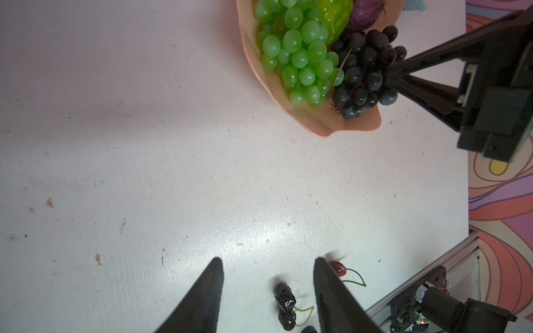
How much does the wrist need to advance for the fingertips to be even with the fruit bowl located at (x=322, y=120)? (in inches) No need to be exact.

7

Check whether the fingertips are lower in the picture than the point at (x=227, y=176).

yes

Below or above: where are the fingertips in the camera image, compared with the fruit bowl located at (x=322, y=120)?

below

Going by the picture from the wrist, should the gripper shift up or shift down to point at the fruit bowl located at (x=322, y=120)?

up

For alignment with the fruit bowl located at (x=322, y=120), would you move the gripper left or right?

right

